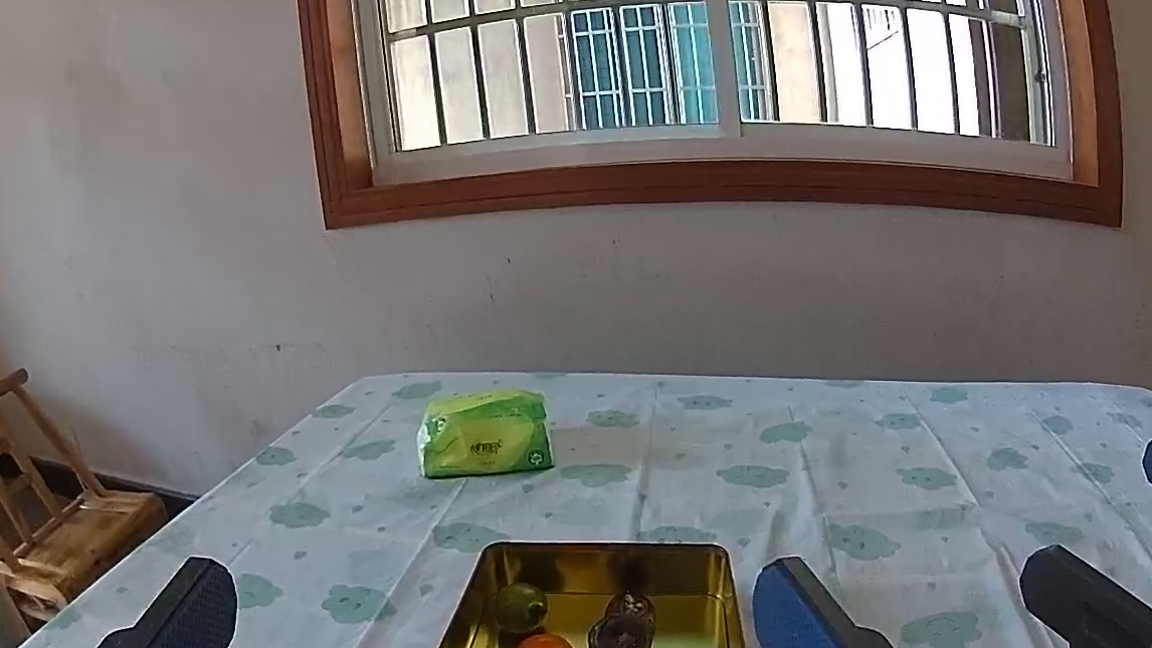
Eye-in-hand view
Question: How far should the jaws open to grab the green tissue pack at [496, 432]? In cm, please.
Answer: That'd be about 8.3 cm.

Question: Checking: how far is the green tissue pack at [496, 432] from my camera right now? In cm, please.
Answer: It's about 62.2 cm away.

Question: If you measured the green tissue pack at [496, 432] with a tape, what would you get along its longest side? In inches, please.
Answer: Looks like 5.1 in.

